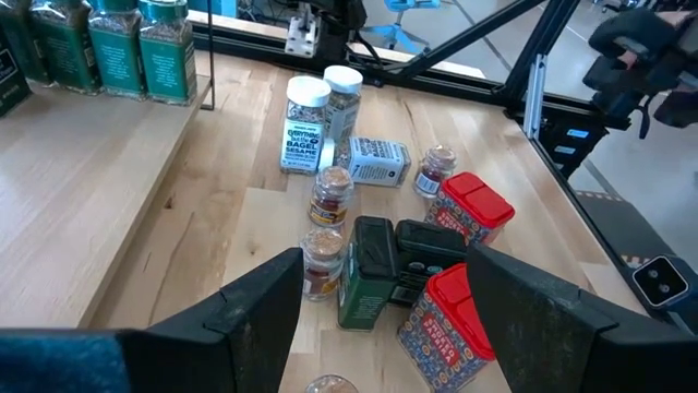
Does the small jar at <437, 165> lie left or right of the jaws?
That's right.
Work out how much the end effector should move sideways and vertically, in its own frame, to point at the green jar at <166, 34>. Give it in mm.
It's 195mm left and 91mm up in the gripper's frame.
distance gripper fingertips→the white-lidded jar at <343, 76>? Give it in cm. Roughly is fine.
Something like 34cm.
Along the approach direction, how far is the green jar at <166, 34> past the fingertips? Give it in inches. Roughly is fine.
Looks like 11in.
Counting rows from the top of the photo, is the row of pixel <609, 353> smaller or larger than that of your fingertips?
The row number is larger for pixel <609, 353>.
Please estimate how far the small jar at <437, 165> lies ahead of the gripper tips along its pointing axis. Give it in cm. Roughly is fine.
I'd say 31cm.
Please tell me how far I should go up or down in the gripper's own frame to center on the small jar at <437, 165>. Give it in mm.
It's 49mm down in the gripper's frame.
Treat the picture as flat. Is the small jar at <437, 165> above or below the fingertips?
The small jar at <437, 165> appears above the fingertips in the picture.
